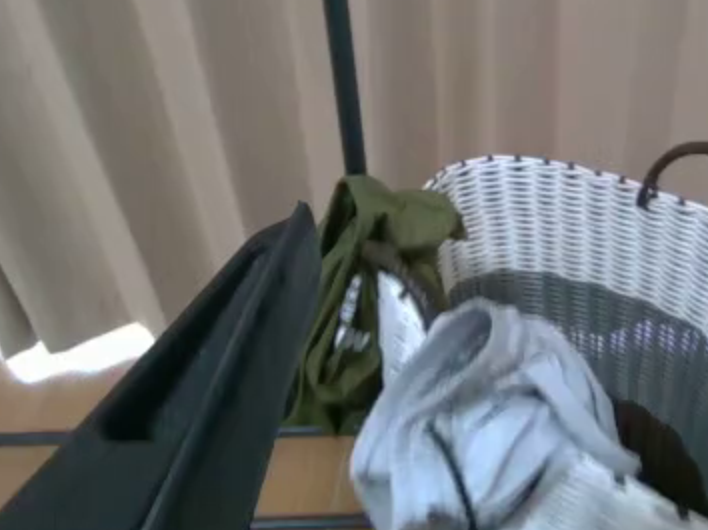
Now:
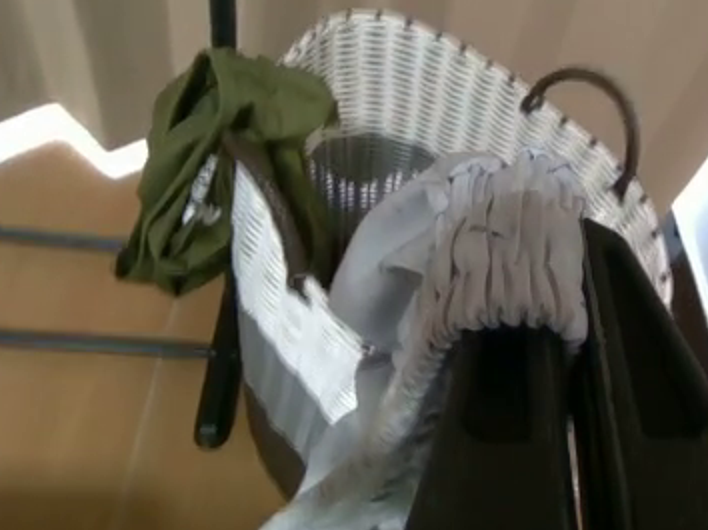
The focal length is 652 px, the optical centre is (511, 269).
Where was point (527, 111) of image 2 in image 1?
[644, 203]
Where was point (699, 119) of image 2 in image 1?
out of view
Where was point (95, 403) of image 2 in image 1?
out of view
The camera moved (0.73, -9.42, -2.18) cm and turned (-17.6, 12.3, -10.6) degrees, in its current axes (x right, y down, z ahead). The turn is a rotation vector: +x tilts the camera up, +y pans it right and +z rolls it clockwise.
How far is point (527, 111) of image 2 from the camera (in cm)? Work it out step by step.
In image 1: (644, 203)
Lens distortion: small
Without the rotation = (644, 203) rotated by (17.6, -12.3, 10.6) degrees = (536, 7)
Shift in y = 7 - 111 = -104 px
Pixels from centre = 7 - 269 = -262 px
Depth = (focal length * move down - pixels from centre * move ahead) / shift = (652 * (-9.42) - (-262) * (-2.18)) / (-104) = (-6141.84 - 571.16) / (-104) = -6713 / (-104) = 64.5 cm
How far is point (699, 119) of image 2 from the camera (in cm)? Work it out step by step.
In image 1: out of view, so can't triangulate
Estimated depth: about 105.9 cm
